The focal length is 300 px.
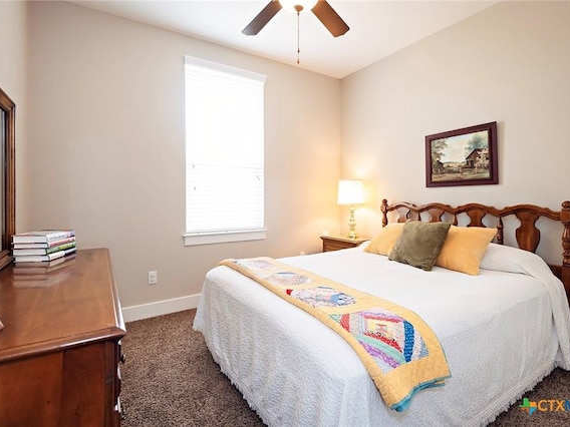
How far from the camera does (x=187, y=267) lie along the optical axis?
314 centimetres

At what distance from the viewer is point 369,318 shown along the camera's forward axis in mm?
1316

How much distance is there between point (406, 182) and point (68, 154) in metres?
3.25

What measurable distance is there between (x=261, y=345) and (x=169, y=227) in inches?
75.5

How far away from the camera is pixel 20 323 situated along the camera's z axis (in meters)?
0.85

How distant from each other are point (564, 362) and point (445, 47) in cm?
275

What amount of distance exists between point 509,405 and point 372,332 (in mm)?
1124

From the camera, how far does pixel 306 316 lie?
55.0 inches

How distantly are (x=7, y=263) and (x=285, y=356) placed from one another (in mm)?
1435

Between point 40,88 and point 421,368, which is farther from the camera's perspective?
point 40,88

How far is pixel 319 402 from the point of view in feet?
3.53

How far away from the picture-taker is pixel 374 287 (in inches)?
71.3

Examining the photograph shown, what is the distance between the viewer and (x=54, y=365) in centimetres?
75

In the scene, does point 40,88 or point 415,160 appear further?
point 415,160

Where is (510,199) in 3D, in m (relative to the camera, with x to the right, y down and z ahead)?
(1.85, -0.11, 2.50)

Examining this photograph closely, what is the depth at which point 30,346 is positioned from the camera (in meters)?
0.73

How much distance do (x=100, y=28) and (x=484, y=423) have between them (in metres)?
3.89

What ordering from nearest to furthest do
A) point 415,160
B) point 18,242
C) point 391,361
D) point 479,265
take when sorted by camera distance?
point 391,361, point 18,242, point 479,265, point 415,160

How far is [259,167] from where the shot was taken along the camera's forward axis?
139 inches

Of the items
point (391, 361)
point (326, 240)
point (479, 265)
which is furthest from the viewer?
point (326, 240)

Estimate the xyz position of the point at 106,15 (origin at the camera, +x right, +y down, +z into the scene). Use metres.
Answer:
(-1.58, -1.76, 2.69)

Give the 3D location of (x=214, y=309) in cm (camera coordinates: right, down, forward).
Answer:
(-48, 64, 205)
